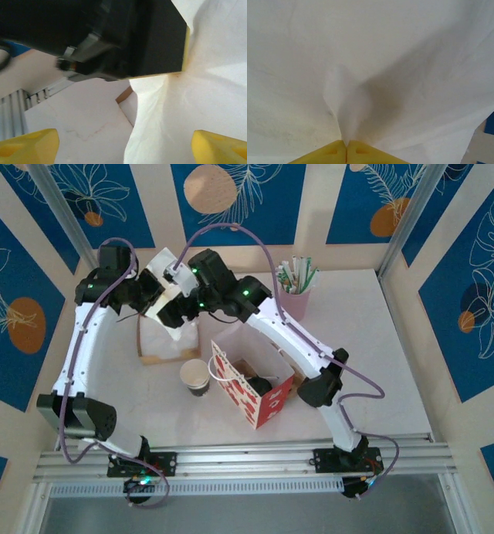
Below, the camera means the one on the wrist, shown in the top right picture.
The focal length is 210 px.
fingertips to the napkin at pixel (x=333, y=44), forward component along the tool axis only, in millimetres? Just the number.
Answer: 93
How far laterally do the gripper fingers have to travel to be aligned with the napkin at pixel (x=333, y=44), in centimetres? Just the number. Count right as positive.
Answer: -1.1
